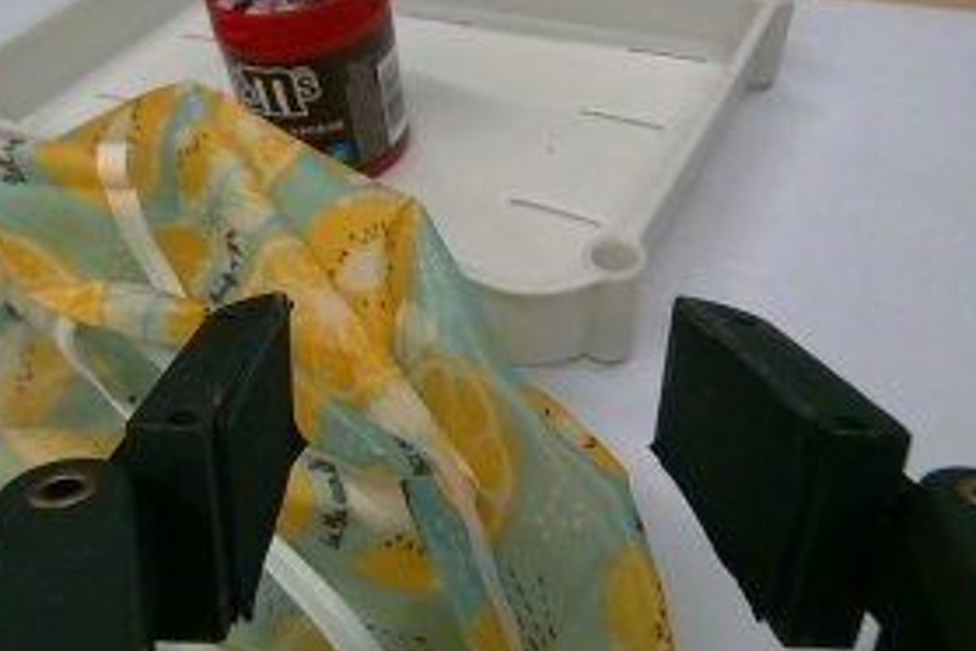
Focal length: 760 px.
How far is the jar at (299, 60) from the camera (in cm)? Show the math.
Real size ~ 5.8 cm
Edge pixels: (230, 72), (392, 45)
Apparent size = sqrt((392 - 230)**2 + (72 - 45)**2) = 164 px
Distance = focal length * real size / apparent size = 760 * 5.8 / 164 = 26.9 cm
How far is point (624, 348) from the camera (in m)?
0.220
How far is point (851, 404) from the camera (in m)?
0.074
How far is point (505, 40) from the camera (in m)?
0.362
